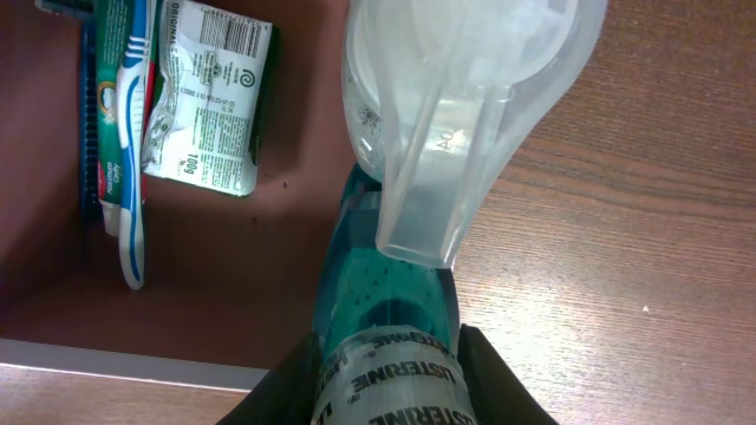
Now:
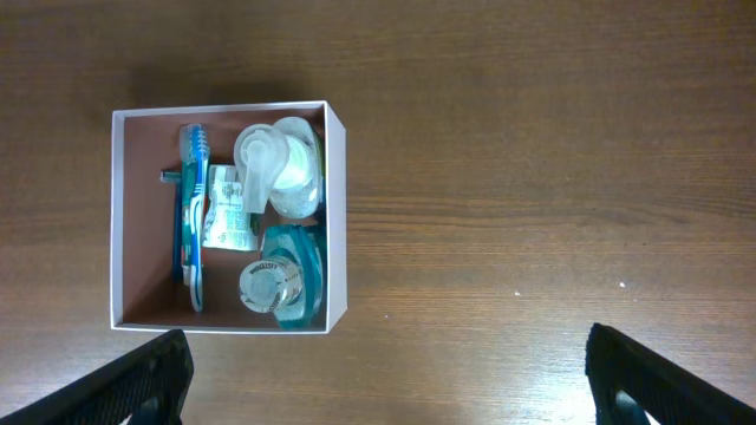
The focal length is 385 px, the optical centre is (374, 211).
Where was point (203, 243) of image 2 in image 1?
[147, 168]
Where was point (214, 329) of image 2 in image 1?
[180, 374]
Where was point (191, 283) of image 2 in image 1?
[122, 242]
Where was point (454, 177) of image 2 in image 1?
[620, 119]
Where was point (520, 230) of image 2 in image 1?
[685, 223]
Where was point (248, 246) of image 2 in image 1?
[242, 187]
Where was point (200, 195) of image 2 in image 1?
[140, 64]
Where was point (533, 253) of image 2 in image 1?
[689, 257]
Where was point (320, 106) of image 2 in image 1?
out of view
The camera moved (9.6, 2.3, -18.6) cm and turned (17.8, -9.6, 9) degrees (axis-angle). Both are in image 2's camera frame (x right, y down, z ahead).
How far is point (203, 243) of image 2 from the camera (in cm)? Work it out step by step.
In image 1: (147, 168)
Lens distortion: small
With the camera's turn undone = (147, 168) rotated by (-17.8, 9.6, -9) degrees = (228, 317)
Disparity in y = 317 - 243 = 74 px
Pixels from centre = 317 - 211 = 106 px
Depth = (focal length * move down - pixels from centre * move ahead) / disparity = (385 * 2.3 - 106 * (-18.6)) / 74 = (885.5 - (-1971.6)) / 74 = 2857.1 / 74 = 38.6 cm
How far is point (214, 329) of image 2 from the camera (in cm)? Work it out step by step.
In image 1: (180, 374)
Lens distortion: small
With the camera's turn undone = (180, 374) rotated by (-17.8, 9.6, -9) degrees = (264, 553)
Disparity in y = 553 - 329 = 224 px
Pixels from centre = 553 - 211 = 342 px
Depth = (focal length * move down - pixels from centre * move ahead) / disparity = (385 * 2.3 - 342 * (-18.6)) / 224 = (885.5 - (-6361.2)) / 224 = 7246.7 / 224 = 32.4 cm
